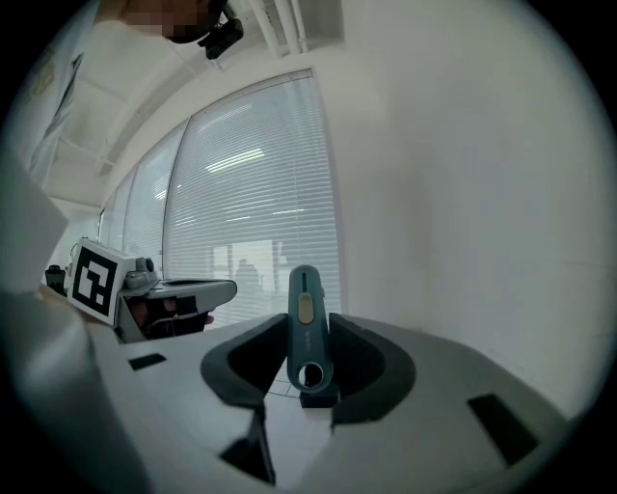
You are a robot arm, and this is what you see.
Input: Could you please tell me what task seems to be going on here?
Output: Gripping a small handheld tool
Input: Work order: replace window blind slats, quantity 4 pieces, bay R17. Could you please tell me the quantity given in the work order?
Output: The quantity given is 4 pieces.
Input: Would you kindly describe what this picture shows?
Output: A fisheye view shows a gripper with black jaws holding a small teal tool with a beige slider, with another device bearing a black-and-white marker on the left and windows with blinds behind.
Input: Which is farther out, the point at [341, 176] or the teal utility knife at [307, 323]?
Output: point at [341, 176]
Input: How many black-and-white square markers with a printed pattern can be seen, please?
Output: One marker
